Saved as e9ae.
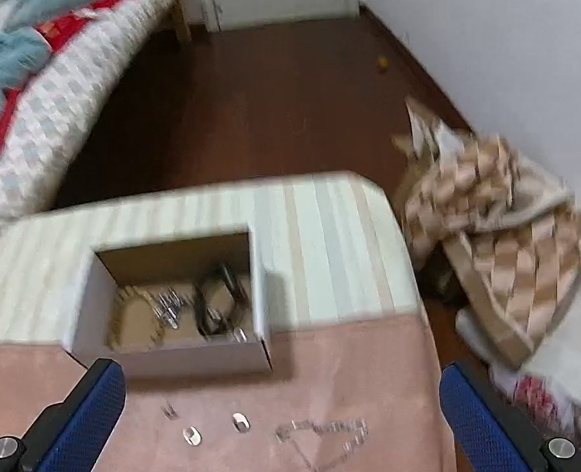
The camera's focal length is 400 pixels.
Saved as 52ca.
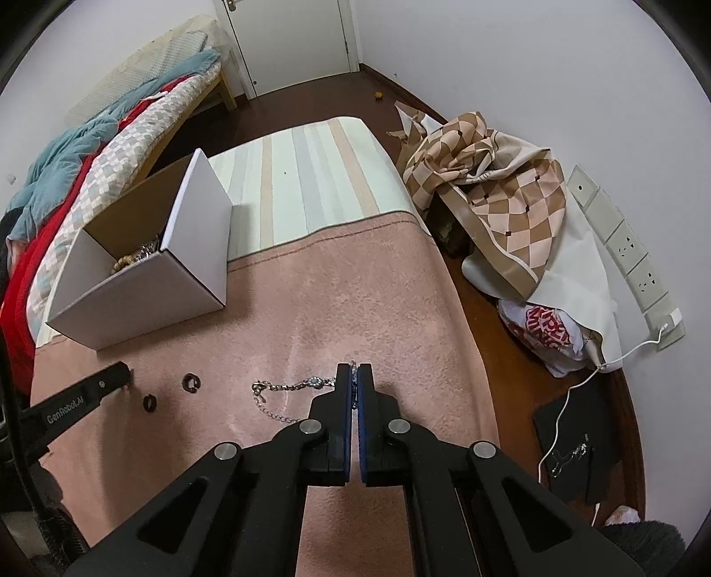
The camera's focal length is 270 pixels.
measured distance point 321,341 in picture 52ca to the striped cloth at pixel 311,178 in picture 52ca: 16 cm
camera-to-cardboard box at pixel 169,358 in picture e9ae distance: 32 cm
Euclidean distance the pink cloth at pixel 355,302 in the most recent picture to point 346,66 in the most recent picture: 241 cm
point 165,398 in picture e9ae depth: 35 cm
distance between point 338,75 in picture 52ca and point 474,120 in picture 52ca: 188 cm
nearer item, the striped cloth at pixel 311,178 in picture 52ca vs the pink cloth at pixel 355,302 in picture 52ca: the pink cloth
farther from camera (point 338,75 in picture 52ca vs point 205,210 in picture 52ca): point 338,75 in picture 52ca
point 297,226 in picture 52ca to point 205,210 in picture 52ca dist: 8 cm
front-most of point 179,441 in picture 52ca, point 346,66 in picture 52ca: point 179,441 in picture 52ca
